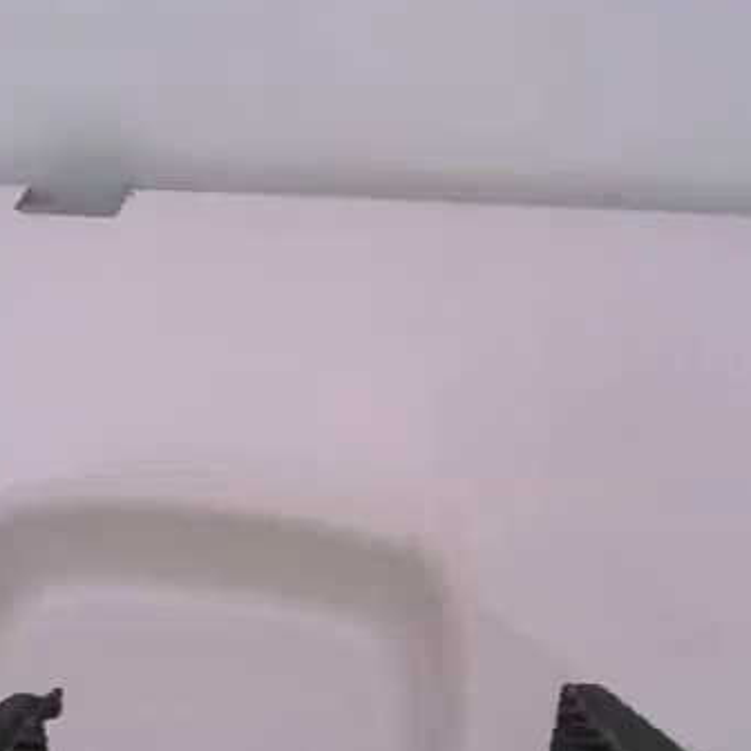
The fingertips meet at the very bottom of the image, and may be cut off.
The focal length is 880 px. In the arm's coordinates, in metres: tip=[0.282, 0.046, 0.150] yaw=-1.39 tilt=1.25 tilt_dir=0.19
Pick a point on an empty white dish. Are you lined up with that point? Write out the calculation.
Empty white dish: at (175, 698)
Where the gripper would land if lowered vertically: below the picture
Gap right in the picture: about -0.052 m
Gap up in the picture: about 0.103 m
Picture right, in the arm's axes = (cos(yaw), sin(yaw)) = (cos(-1.39), sin(-1.39)) = (0.180, -0.984)
Picture up, in the arm's axes = (-sin(yaw), cos(yaw)) = (0.984, 0.180)
Move = gap right * picture right + gap up * picture up = -0.052 * (0.180, -0.984) + 0.103 * (0.984, 0.180) = (0.092, 0.070) m
Target = tip + move = (0.282, 0.046) + (0.092, 0.070) = (0.374, 0.116) m
Length of the move = sqrt(0.092^2 + 0.070^2) = 0.116 m
Lined up (within 0.02 m)? 0.116 >= 0.02, so no
